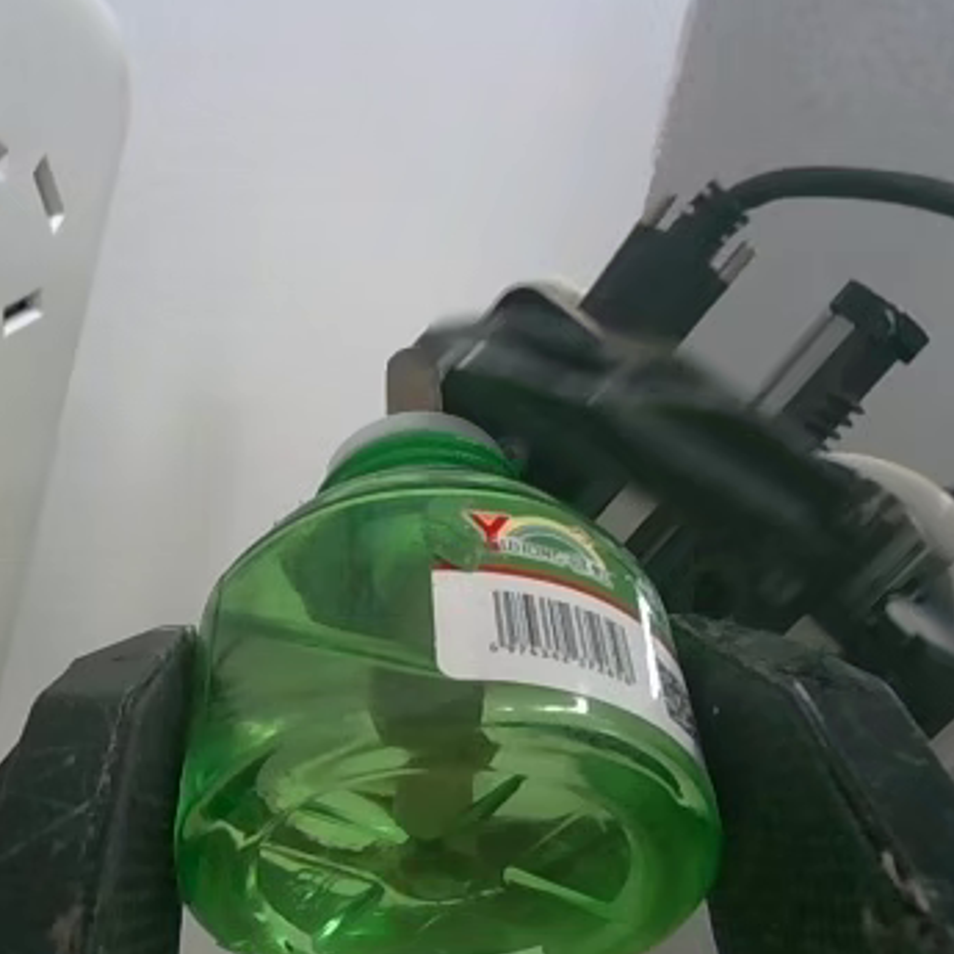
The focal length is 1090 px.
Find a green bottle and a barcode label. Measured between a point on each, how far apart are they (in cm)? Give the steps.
Green bottle: at (446, 797), depth ≈ 8.0 cm
Barcode label: at (501, 626), depth ≈ 8.1 cm
Difference across the image ≈ 1.3 cm
Depth difference = 8.1 − 8.0 = 0.1 cm
Total distance = √(difference across the image² + depth difference²) = √(1.3² + 0.1²) = 1.3 cm
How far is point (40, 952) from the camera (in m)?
0.059
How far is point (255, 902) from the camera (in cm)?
8.6
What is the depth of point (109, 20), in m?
0.127
